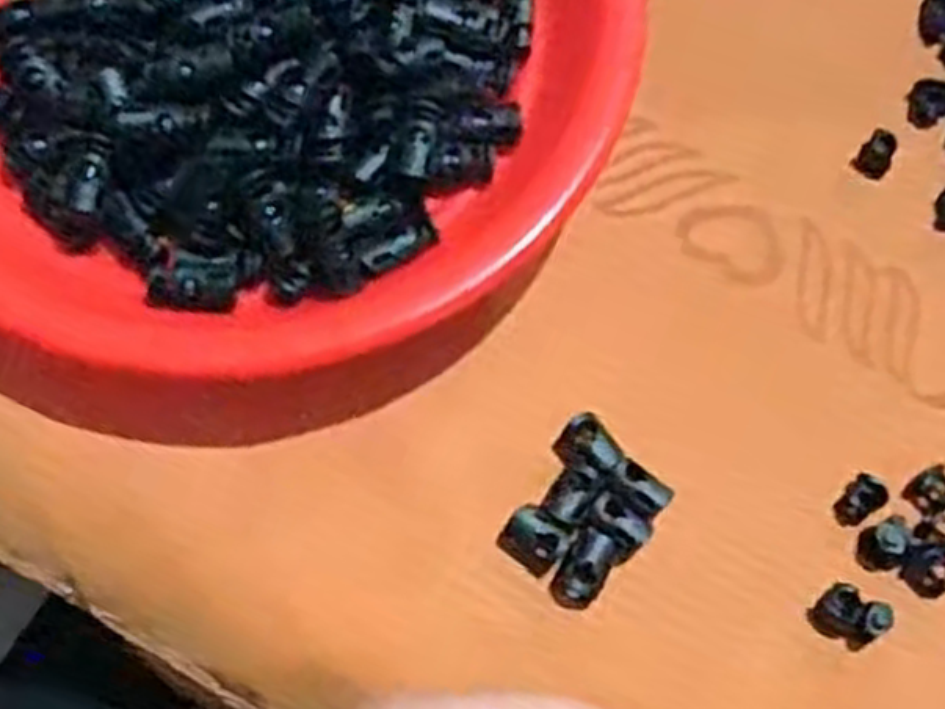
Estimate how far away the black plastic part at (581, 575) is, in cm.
36.1
